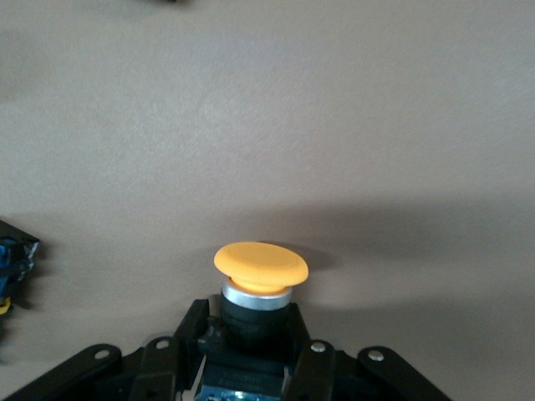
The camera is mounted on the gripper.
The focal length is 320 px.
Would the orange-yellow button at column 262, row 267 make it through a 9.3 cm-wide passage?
Yes
